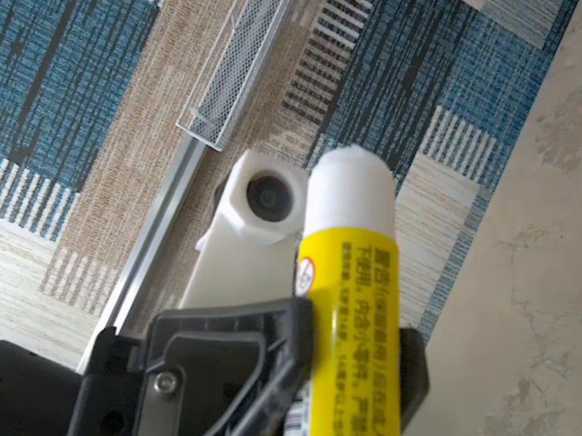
Prompt: What's the z-distance of the spot at column 402, row 162 from the camera? Tell me briefly.
Response: 26.4 inches or so.

Prompt: Depth reading at the spot at column 163, row 244? Tell me briefly.
Response: It's about 25.7 inches away.

Prompt: Check: the spot at column 499, row 306 nearer than 35 inches to camera? (Y/N)
Response: Y

Prompt: what depth is the spot at column 159, row 297 at
Tell me briefly.
Response: It's roughly 26.3 inches from the lens.

